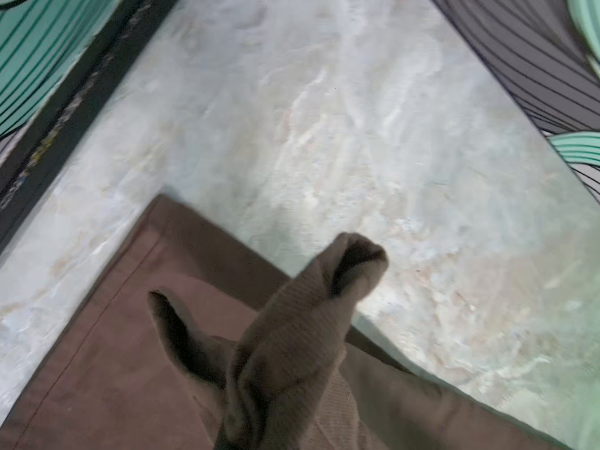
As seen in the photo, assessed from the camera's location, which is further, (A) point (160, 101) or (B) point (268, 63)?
(B) point (268, 63)

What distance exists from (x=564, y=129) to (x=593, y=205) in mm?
103

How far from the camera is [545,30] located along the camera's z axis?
0.360m

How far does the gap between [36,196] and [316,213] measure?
0.711 ft

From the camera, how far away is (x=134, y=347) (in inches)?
7.99

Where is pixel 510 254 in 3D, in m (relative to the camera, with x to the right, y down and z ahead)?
(0.235, 0.034, 0.388)

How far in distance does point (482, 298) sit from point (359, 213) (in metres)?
0.181

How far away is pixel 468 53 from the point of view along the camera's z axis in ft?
1.203

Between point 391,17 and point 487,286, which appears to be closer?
point 391,17

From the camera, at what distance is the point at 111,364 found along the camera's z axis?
196mm

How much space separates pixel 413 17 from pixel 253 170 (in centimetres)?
22.4

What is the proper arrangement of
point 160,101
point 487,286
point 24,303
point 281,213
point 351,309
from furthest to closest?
point 487,286
point 281,213
point 160,101
point 24,303
point 351,309

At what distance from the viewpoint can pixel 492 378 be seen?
0.370m

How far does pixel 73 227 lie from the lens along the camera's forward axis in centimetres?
19.1

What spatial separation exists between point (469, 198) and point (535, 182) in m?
0.106

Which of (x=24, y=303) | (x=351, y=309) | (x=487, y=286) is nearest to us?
(x=351, y=309)

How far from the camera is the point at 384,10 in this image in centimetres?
31.9

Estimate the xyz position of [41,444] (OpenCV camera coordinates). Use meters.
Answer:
(-0.179, 0.142, 0.173)

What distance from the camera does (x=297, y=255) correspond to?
0.268 metres

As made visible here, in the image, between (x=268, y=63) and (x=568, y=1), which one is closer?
(x=268, y=63)

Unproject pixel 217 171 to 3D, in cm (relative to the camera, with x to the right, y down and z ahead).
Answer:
(-6.8, -4.0, 23.9)

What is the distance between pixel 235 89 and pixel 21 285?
0.684 feet

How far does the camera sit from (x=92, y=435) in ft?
0.615
